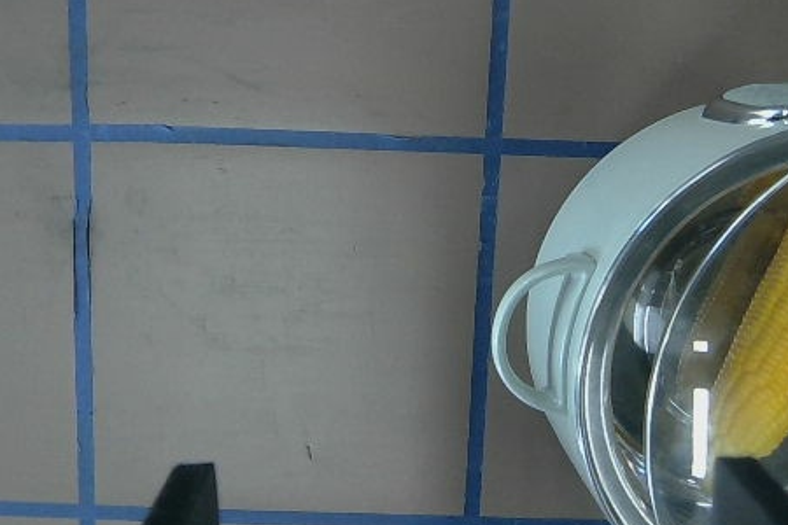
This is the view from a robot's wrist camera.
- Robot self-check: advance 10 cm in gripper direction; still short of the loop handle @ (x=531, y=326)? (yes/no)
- Yes.
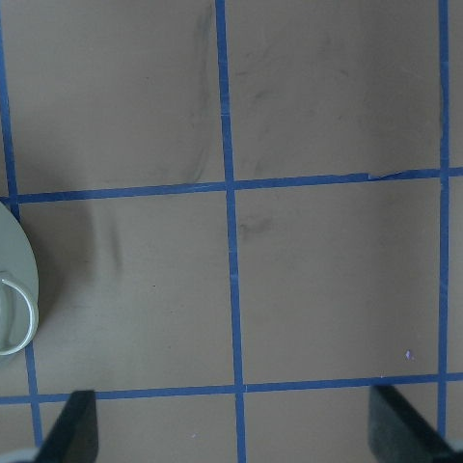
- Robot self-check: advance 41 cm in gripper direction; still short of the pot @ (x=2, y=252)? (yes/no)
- No.
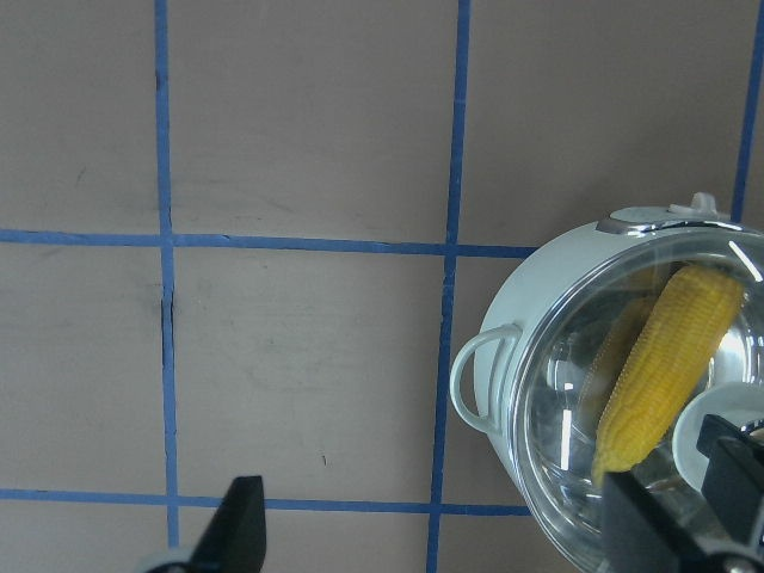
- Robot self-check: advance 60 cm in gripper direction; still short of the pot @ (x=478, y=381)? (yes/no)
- No.
